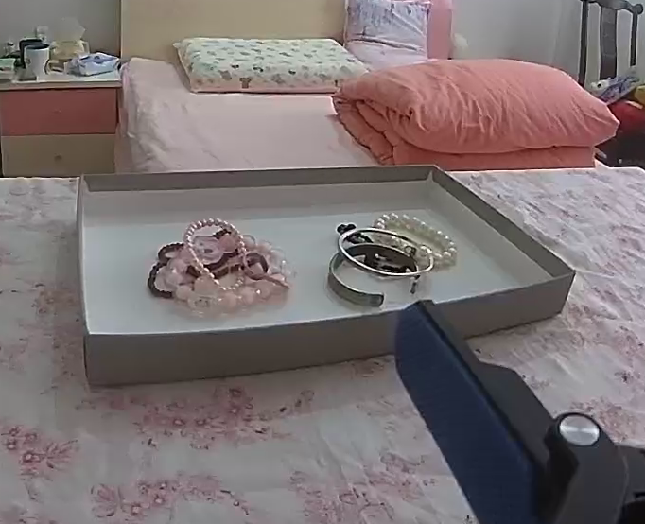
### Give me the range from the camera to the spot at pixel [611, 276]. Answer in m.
0.470 m.

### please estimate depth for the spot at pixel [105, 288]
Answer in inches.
Looks like 14.1 in.

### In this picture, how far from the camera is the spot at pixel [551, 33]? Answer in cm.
The depth is 293.3 cm.

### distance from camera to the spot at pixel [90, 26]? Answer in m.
2.035 m or so.

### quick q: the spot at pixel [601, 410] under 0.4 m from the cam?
Yes

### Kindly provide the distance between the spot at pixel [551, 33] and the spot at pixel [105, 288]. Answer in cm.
Close to 321.1 cm.

